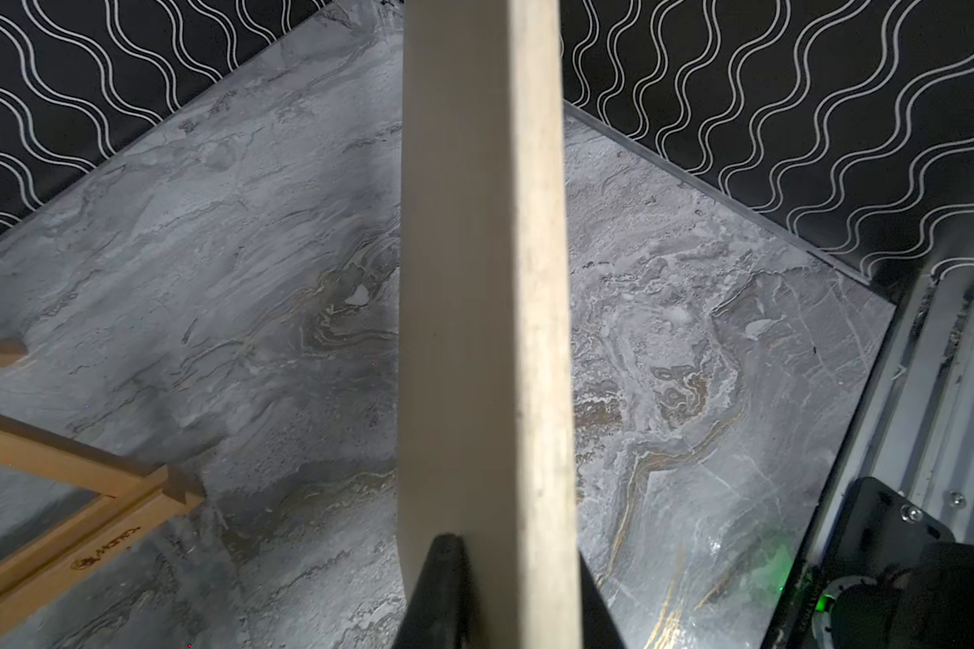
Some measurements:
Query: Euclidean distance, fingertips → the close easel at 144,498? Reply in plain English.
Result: The distance from the fingertips to the close easel at 144,498 is 30.4 cm.
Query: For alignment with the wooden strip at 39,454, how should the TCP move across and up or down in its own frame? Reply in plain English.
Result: To center the wooden strip at 39,454 on the tool axis, the gripper moves 27.8 cm to the left and 9.6 cm down.
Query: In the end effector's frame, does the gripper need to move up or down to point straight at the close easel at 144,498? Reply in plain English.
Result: In the gripper frame, pointing straight at the close easel at 144,498 requires the gripper to move down.
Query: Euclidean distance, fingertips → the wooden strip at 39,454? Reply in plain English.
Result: The distance from the fingertips to the wooden strip at 39,454 is 32.2 cm.
